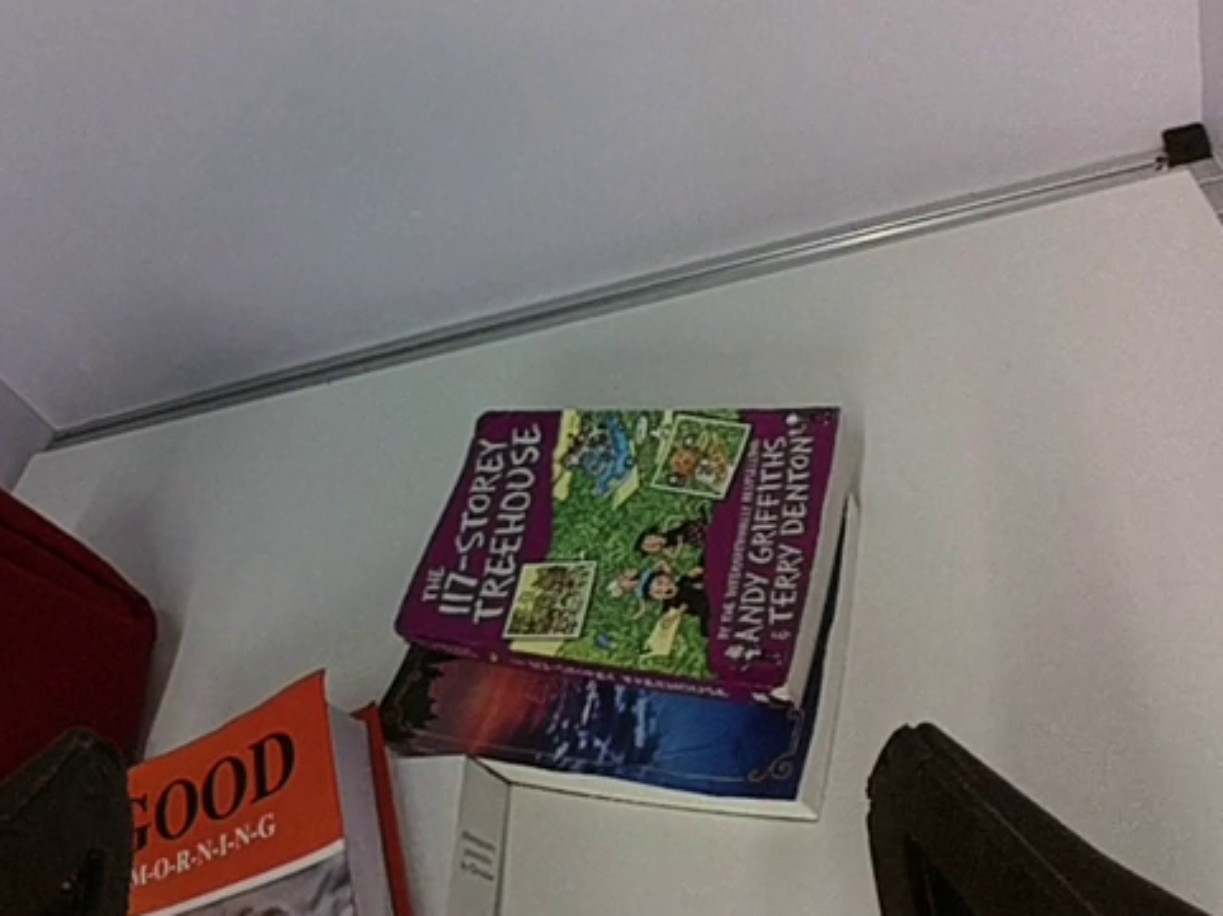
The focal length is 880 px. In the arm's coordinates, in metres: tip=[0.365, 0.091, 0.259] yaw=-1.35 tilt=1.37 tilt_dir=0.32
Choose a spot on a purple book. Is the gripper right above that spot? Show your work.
Purple book: pixel (635, 549)
Where the gripper would land: below the picture
Offset right in the picture ≈ -0.048 m
Offset up in the picture ≈ 0.192 m
Picture right, in the arm's axes = (cos(yaw), sin(yaw)) = (cos(-1.35), sin(-1.35)) = (0.219, -0.976)
Picture up, in the arm's axes = (-sin(yaw), cos(yaw)) = (0.976, 0.219)
Move = offset right · picture right + offset up · picture up = -0.048 · (0.219, -0.976) + 0.192 · (0.976, 0.219) = (0.177, 0.089) m
Target = tip + move = (0.365, 0.091) + (0.177, 0.089) = (0.542, 0.180) m
Length of the move = √(0.177² + 0.089²) = 0.198 m
Lined up (within 0.02 m)? 0.198 ≥ 0.02, so no
